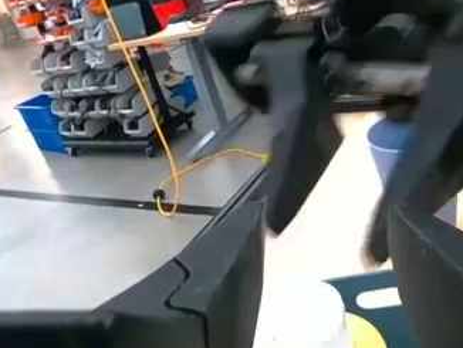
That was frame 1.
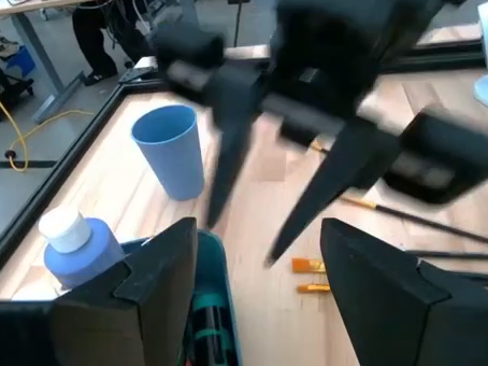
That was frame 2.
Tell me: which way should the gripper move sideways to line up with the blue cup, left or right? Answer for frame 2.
Left

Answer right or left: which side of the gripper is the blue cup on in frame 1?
Right

